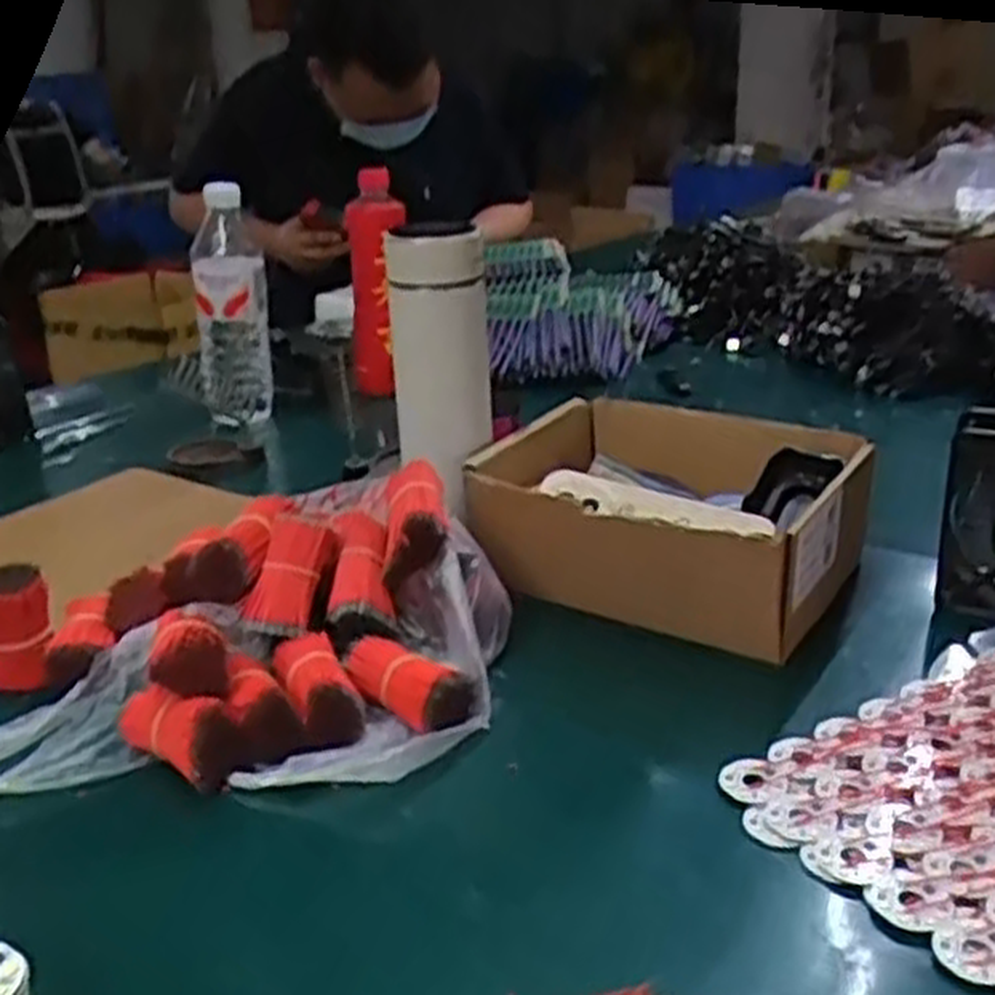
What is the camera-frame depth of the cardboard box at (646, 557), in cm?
70.2
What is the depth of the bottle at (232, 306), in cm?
101.1
